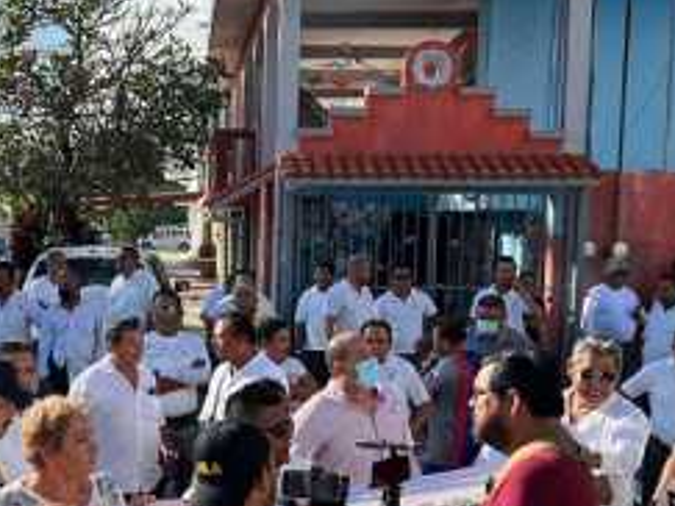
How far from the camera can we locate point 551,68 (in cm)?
1697

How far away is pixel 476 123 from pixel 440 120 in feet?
1.34

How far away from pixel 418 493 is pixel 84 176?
17987mm

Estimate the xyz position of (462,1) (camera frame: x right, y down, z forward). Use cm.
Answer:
(191, -395, 1973)

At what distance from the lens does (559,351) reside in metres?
14.5

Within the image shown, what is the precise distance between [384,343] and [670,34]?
38.1ft

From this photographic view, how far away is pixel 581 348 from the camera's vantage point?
5177 mm

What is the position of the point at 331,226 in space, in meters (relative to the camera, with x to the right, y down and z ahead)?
(-0.08, -0.30, 14.06)

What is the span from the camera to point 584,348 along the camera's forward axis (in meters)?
5.15

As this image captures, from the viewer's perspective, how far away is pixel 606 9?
695 inches

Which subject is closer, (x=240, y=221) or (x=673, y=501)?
(x=673, y=501)

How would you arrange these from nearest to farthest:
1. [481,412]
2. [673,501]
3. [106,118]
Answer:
[481,412] < [673,501] < [106,118]

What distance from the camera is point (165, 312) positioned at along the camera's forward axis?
8003 mm

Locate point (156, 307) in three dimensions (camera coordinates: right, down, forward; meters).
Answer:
(-1.22, 0.36, 8.06)

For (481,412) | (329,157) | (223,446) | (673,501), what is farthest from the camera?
(329,157)

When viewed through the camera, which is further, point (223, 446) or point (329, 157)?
point (329, 157)

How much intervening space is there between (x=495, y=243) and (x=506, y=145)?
112cm

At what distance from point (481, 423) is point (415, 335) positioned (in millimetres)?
7936

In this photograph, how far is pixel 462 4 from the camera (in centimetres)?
1999

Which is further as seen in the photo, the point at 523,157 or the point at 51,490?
the point at 523,157

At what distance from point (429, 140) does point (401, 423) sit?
8765 millimetres

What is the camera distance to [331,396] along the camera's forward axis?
5723 mm

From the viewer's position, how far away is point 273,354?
22.2 ft
